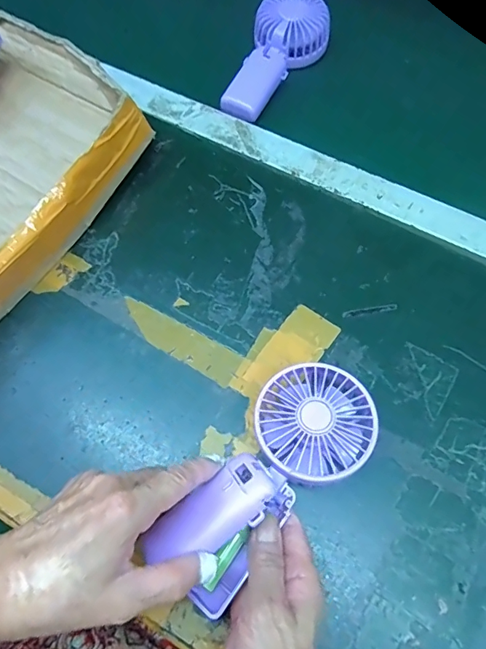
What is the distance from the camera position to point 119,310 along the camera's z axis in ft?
1.35

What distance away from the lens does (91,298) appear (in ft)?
1.37

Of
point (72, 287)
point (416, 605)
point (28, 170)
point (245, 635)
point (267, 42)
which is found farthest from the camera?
point (267, 42)

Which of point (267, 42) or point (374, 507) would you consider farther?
point (267, 42)

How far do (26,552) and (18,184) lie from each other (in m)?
0.37

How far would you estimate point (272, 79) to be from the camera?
50.8 cm

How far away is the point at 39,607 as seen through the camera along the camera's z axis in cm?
22.4

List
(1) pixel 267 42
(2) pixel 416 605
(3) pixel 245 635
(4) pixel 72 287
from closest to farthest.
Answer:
(3) pixel 245 635, (2) pixel 416 605, (4) pixel 72 287, (1) pixel 267 42

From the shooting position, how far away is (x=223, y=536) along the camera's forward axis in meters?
0.28

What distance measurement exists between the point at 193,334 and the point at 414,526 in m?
0.23

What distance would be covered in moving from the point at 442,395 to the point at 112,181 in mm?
359

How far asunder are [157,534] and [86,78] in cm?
46.2

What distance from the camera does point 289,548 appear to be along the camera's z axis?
297 mm

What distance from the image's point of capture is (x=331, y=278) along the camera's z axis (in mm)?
426

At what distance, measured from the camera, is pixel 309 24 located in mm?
522

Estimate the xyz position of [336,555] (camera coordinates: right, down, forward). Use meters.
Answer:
(0.068, 0.166, 0.329)

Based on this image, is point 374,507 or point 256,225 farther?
point 256,225

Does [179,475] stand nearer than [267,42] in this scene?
Yes

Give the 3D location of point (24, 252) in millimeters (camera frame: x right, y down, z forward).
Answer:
(-182, -60, 376)

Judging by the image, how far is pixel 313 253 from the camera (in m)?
0.44

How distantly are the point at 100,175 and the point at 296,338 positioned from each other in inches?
9.22

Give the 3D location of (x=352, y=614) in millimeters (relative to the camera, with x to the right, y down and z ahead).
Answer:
(76, 200, 314)

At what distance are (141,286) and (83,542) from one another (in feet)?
0.78
